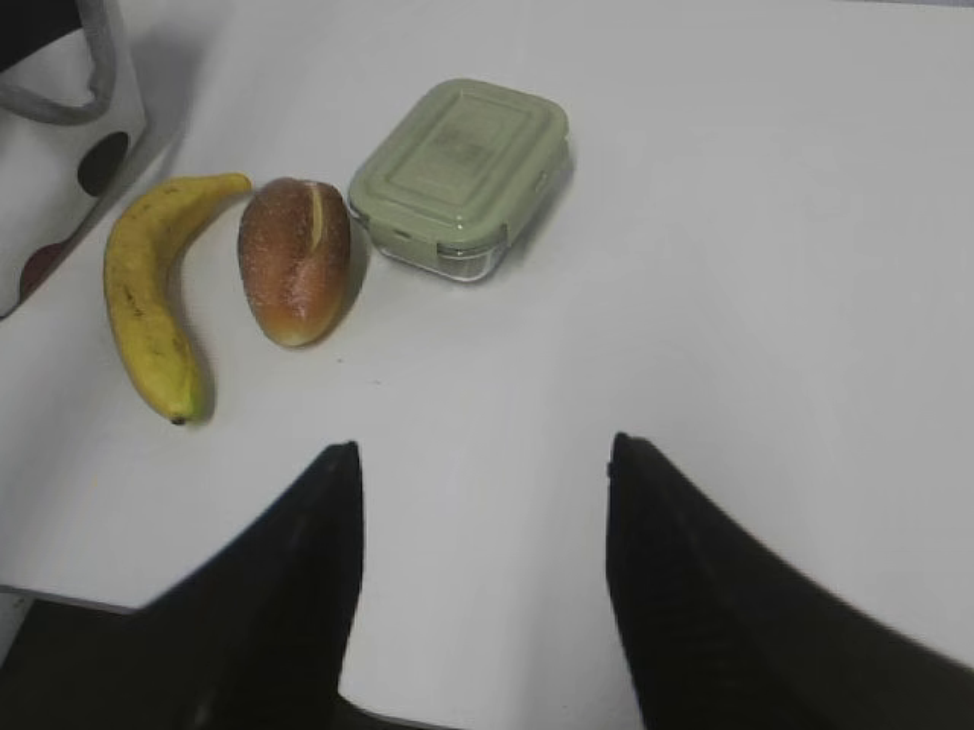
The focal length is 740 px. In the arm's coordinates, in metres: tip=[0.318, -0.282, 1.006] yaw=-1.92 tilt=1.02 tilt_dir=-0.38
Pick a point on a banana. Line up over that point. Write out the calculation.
Banana: at (157, 227)
Spot straight below the gripper: (451, 719)
Gap right in the image ≈ -0.186 m
Gap up in the image ≈ 0.280 m
Image right, in the arm's axes = (cos(yaw), sin(yaw)) = (cos(-1.92), sin(-1.92)) = (-0.342, -0.940)
Image up, in the arm's axes = (-sin(yaw), cos(yaw)) = (0.940, -0.342)
Move = gap right * image right + gap up * image up = -0.186 * (-0.342, -0.940) + 0.280 * (0.940, -0.342) = (0.327, 0.079) m
Target = tip + move = (0.318, -0.282) + (0.327, 0.079) = (0.645, -0.203) m
Length of the move = sqrt(0.327^2 + 0.079^2) = 0.336 m
Lined up already (within 0.02 m)? 0.336 >= 0.02, so no
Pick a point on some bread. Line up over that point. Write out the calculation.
Bread: at (292, 244)
Spot straight below the gripper: (451, 719)
Gap right in the image ≈ -0.091 m
Gap up in the image ≈ 0.236 m
Image right, in the arm's axes = (cos(yaw), sin(yaw)) = (cos(-1.92), sin(-1.92)) = (-0.342, -0.940)
Image up, in the arm's axes = (-sin(yaw), cos(yaw)) = (0.940, -0.342)
Move = gap right * image right + gap up * image up = -0.091 * (-0.342, -0.940) + 0.236 * (0.940, -0.342) = (0.253, 0.005) m
Target = tip + move = (0.318, -0.282) + (0.253, 0.005) = (0.571, -0.277) m
Length of the move = sqrt(0.253^2 + 0.005^2) = 0.253 m
Lined up already (within 0.02 m)? 0.253 >= 0.02, so no
